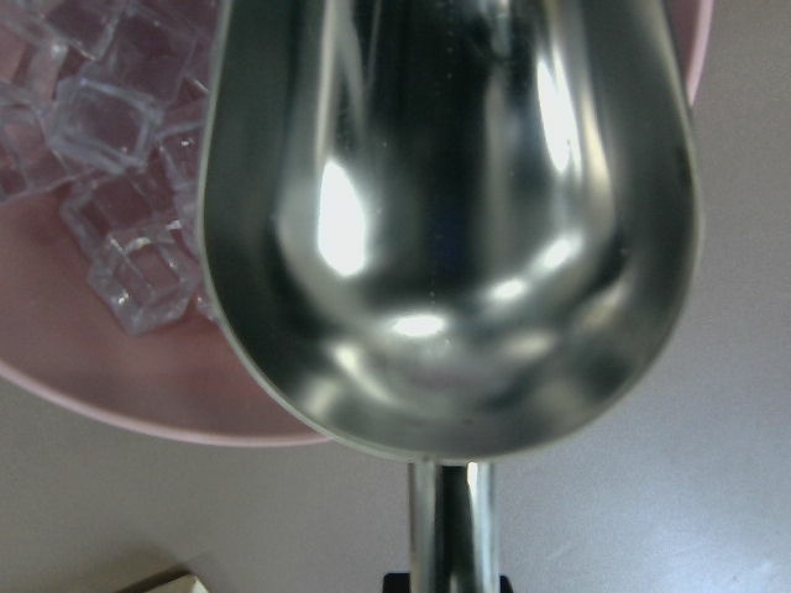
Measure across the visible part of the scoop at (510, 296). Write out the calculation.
Actual size ≈ 10.4 cm
Endpoints: (215, 296), (682, 296)
Size in pixels = 682 - 215 = 467 px
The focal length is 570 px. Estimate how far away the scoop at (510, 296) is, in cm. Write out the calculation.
Distance from the camera = focal length × actual size / size in pixels = 570 × 10.4 / 467 = 12.7 cm
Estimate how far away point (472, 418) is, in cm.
12.1
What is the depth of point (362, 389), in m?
0.123
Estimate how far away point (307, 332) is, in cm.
12.5
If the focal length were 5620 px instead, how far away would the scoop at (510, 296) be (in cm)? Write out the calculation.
Distance from the camera = focal length × actual size / size in pixels = 5620 × 10.4 / 467 = 125.2 cm
